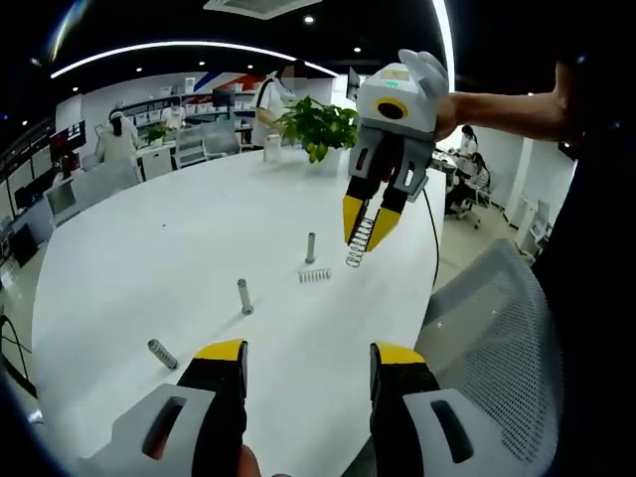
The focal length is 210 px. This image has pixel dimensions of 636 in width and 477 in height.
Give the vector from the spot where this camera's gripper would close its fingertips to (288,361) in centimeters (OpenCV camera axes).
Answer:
(-3.2, 7.6, 10.7)

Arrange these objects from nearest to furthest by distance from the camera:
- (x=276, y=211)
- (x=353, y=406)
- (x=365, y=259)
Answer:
(x=353, y=406)
(x=365, y=259)
(x=276, y=211)

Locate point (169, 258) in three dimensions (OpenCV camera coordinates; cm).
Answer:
(-28.2, 2.2, 34.5)

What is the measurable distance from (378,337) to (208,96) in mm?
6297

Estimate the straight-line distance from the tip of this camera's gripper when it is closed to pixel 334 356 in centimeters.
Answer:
14.0

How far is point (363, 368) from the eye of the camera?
0.719ft

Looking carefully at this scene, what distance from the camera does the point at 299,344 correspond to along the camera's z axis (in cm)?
24.4

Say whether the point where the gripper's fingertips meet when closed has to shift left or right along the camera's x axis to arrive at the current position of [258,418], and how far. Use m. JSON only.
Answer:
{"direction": "left", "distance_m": 0.059}

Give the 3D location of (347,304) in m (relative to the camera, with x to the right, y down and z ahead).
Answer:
(0.051, 0.085, 0.304)

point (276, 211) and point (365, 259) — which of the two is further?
point (276, 211)

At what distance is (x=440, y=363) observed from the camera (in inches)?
9.48

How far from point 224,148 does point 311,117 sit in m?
1.754

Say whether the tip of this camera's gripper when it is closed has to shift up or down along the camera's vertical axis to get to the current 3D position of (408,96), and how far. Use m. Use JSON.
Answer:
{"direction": "up", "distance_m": 0.176}

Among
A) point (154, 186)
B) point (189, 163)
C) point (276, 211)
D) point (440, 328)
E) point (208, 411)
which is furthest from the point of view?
point (189, 163)

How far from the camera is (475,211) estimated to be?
3.285 meters

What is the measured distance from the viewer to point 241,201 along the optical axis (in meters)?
0.577

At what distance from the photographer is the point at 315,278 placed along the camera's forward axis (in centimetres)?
34.3

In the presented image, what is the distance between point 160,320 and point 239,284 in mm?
147

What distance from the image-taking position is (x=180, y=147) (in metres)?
2.213

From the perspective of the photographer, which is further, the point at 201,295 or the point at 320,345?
the point at 201,295

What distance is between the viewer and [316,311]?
289mm

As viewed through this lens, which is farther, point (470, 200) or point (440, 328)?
point (470, 200)

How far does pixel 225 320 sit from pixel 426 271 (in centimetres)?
37.4

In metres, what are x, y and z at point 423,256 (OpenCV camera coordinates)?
(0.246, 0.021, 0.422)

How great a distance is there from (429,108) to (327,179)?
0.691m

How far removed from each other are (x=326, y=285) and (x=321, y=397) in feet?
0.583

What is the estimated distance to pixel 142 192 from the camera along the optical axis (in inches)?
25.44
